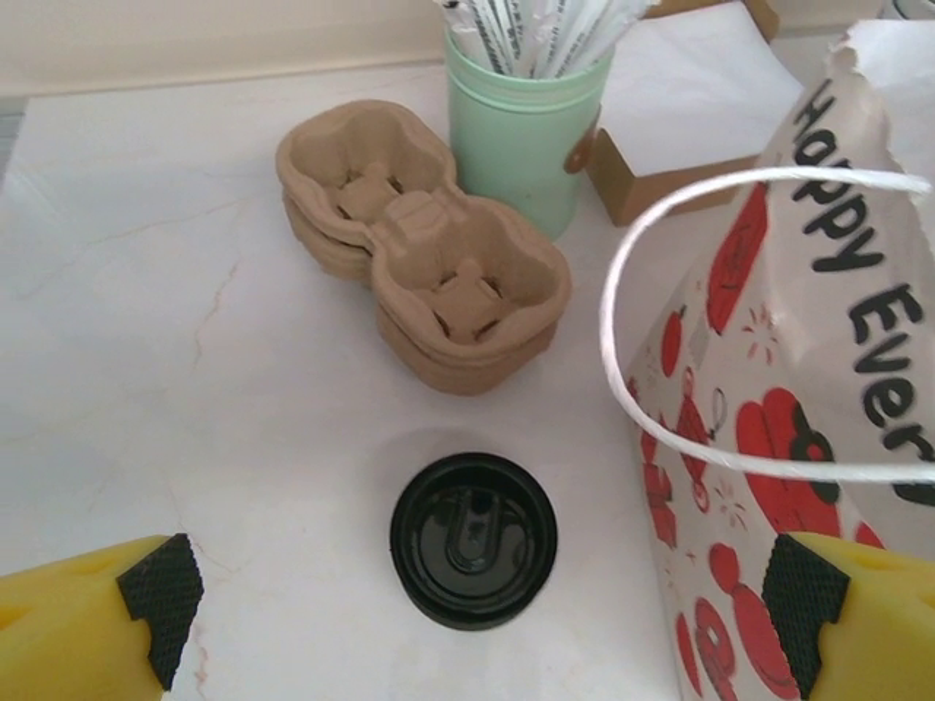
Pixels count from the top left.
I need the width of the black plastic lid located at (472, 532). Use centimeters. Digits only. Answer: 9.1
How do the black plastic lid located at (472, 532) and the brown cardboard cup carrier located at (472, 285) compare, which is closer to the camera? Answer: black plastic lid
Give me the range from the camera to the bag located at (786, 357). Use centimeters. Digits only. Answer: 18.2
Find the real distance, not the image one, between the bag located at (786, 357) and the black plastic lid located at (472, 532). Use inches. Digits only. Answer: 7.8
